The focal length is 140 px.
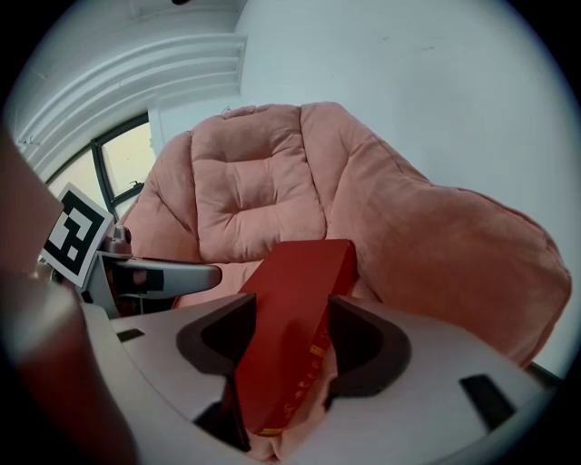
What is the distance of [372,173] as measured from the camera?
0.21 metres

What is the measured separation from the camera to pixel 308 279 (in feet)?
0.62

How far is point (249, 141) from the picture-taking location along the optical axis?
13.04 inches

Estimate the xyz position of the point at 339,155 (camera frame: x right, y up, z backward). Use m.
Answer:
(0.114, 0.181, -0.299)

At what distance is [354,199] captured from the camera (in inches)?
8.76

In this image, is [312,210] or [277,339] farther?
[312,210]

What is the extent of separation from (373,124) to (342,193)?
1.140ft

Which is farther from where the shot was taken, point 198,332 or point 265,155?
point 265,155

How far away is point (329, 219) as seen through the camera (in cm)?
34.0

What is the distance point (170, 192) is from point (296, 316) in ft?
1.34

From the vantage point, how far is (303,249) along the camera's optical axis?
25.0 cm

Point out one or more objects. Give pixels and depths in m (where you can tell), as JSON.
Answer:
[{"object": "pale wall", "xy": [436, 91]}, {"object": "book", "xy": [295, 281], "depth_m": 0.194}]

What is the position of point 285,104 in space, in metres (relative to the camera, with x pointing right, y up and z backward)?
(-0.022, 0.418, -0.363)

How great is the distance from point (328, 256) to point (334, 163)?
0.23 metres

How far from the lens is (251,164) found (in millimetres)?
355

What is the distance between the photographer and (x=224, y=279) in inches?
11.17

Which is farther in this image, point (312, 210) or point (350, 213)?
point (312, 210)

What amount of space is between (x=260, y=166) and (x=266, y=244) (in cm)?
21.4
